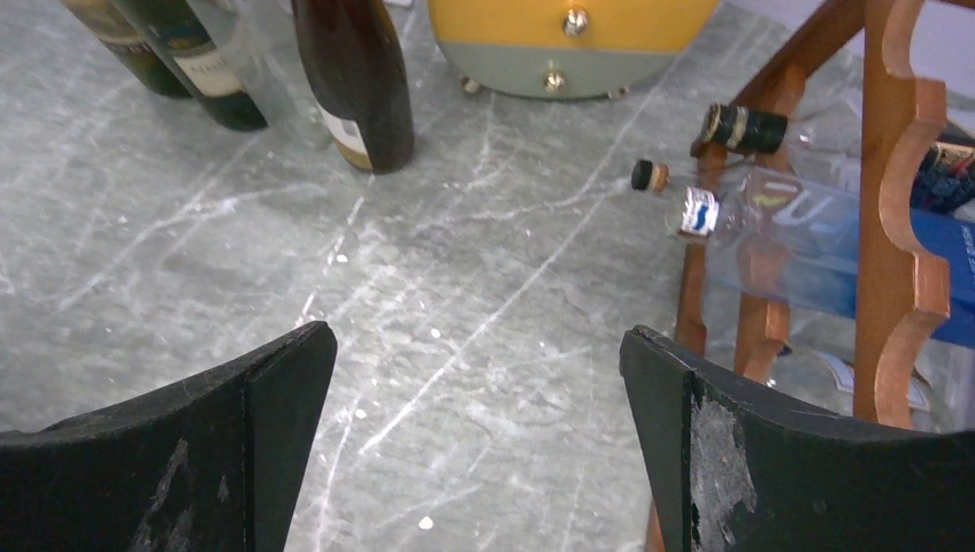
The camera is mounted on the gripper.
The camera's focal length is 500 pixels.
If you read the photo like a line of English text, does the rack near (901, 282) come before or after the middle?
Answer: After
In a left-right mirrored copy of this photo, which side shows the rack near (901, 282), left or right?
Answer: Left
